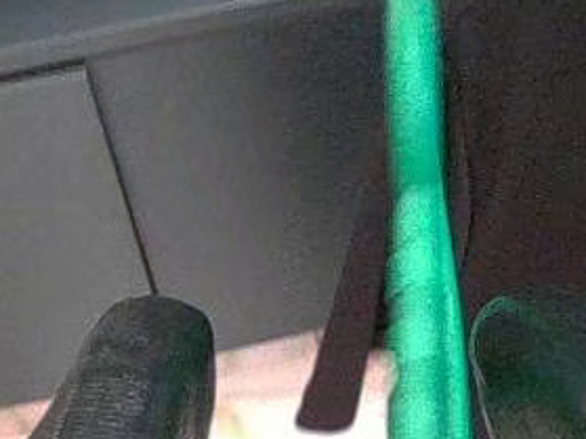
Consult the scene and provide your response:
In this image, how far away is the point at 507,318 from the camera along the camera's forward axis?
3.82 inches

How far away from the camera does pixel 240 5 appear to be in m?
0.533

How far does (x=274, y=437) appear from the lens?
98.1 centimetres

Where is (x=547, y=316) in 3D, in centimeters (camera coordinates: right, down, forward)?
(2.7, 1.0, 9.0)

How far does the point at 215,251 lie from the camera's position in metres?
0.680

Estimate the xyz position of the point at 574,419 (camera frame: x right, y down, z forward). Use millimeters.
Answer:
(24, 17, 72)

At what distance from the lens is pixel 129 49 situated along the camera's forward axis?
54.1 cm

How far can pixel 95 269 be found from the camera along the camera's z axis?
66.4 cm

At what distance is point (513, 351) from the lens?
9.2cm

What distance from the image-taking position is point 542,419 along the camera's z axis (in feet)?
0.263

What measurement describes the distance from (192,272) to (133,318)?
609 millimetres

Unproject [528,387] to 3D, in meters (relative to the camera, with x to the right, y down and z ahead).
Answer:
(0.024, 0.017, 0.086)

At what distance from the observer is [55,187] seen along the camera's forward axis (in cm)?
59.7
